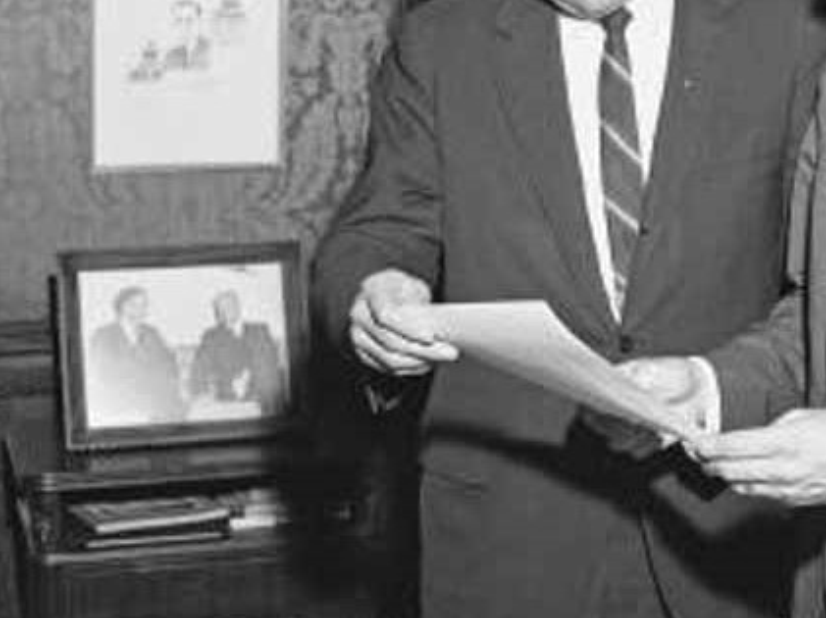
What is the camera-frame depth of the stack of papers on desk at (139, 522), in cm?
341.2
